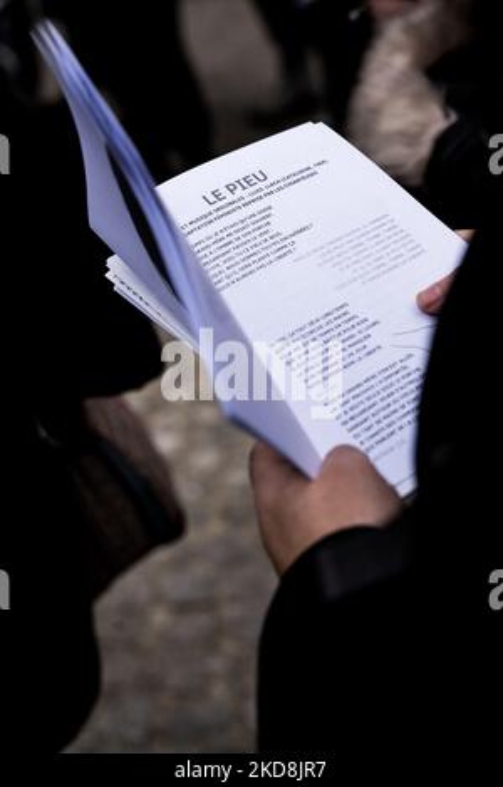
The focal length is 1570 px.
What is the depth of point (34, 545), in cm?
89.3
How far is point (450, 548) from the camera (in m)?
0.60
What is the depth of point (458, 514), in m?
0.59
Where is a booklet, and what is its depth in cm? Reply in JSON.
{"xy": [274, 277], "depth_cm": 75.3}
